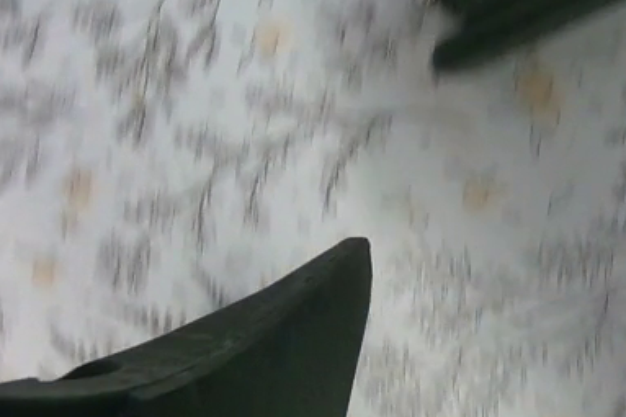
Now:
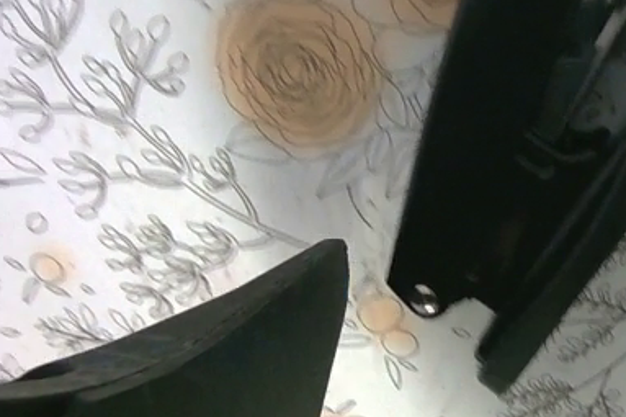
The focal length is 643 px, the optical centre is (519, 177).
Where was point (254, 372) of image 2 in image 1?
on the gripper
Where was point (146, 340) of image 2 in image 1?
on the gripper
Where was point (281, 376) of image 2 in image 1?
on the gripper
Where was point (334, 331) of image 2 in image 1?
on the gripper
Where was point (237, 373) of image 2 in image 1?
on the gripper
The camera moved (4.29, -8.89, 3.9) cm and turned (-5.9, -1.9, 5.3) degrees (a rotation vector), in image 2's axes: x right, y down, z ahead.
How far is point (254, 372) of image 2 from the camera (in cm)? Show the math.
Same point in image 1: it moves with the camera, so can't triangulate
Depth ≈ 9.7 cm
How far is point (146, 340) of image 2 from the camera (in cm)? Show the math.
Same point in image 1: it moves with the camera, so can't triangulate
Depth ≈ 8.7 cm
